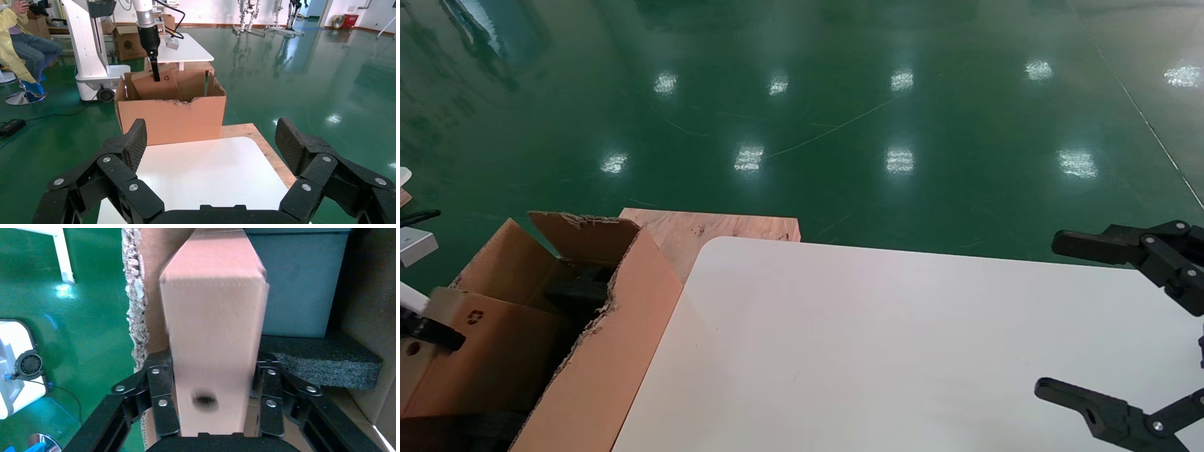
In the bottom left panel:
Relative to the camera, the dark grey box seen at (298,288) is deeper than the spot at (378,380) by 60mm.
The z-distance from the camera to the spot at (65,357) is 491mm.
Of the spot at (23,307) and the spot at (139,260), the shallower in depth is the spot at (139,260).
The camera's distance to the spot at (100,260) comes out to 365mm.
